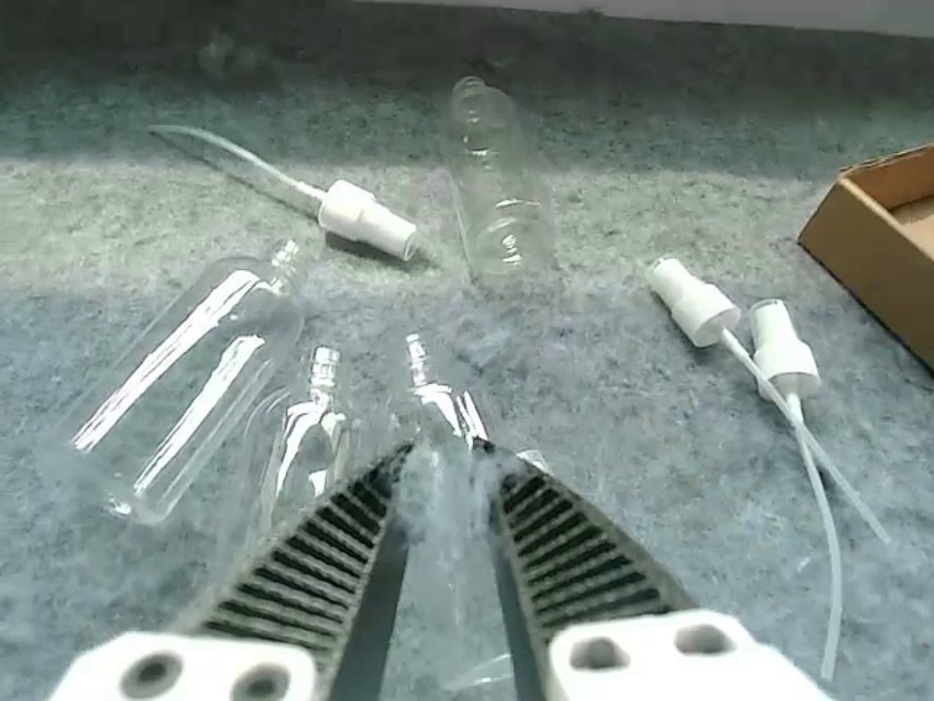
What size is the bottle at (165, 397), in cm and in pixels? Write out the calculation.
Real size ≈ 12.6 cm
Edge pixels: (93, 493), (283, 243)
Size in pixels = √((283 − 93)² + (493 − 243)²) = 314 px
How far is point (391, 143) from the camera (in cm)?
34.4
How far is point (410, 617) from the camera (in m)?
0.203
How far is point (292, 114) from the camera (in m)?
0.346
